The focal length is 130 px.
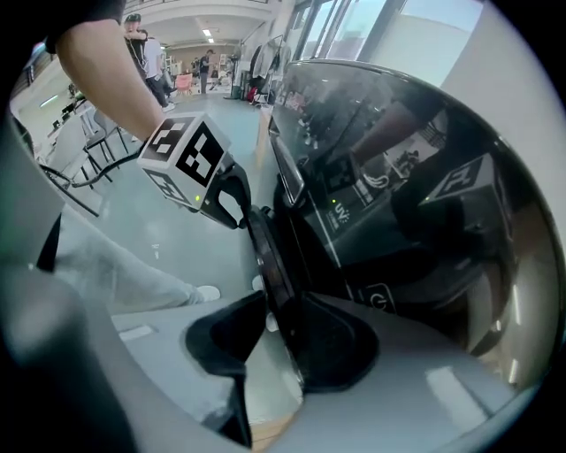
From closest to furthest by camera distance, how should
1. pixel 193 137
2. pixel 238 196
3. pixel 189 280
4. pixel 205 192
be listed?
pixel 193 137
pixel 205 192
pixel 238 196
pixel 189 280

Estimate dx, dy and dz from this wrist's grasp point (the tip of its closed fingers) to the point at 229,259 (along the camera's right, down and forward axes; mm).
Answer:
(-326, 141, 653)

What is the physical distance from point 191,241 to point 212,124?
84.1 centimetres

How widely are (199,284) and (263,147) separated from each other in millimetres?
1084

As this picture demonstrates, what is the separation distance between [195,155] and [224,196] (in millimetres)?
957

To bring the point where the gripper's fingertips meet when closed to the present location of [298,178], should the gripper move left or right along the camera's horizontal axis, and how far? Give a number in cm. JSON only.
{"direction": "right", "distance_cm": 2.1}

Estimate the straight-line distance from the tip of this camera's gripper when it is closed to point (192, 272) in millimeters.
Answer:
789

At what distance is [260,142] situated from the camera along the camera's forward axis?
1065mm

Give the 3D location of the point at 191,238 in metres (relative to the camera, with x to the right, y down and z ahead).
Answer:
(-0.594, 0.070, 0.749)

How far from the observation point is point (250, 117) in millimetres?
1817

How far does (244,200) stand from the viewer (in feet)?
0.849

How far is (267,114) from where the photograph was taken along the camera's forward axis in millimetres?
869

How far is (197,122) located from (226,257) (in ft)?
2.543

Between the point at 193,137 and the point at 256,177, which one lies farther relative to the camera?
the point at 256,177

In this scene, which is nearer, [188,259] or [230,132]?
[188,259]

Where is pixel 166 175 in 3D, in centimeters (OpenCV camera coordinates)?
(-10.4, -4.6, 9.1)

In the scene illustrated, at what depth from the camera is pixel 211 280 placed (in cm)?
67.9

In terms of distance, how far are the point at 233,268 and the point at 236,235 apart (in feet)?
0.701

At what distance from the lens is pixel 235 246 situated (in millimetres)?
808

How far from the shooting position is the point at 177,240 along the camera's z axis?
2.344ft

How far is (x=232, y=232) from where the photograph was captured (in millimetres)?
849

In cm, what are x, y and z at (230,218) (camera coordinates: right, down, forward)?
(-10.1, -1.7, 23.8)

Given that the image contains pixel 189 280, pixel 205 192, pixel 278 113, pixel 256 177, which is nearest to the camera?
pixel 205 192

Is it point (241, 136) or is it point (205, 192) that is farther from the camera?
point (241, 136)

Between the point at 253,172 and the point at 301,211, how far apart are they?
1181mm

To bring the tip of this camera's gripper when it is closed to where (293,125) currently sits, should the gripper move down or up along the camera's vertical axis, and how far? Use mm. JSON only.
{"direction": "up", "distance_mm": 173}

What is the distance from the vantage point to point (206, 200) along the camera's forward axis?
0.577 feet
